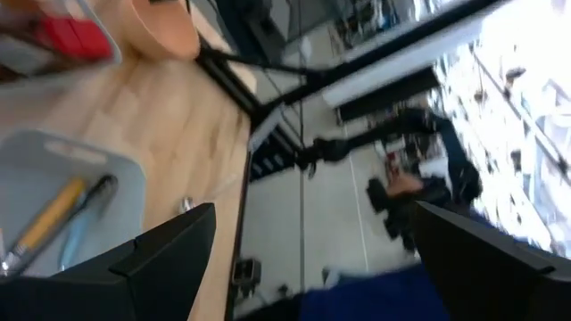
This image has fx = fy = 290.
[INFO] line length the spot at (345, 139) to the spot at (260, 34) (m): 1.15
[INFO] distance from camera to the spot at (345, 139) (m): 0.88
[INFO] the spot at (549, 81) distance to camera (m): 3.44
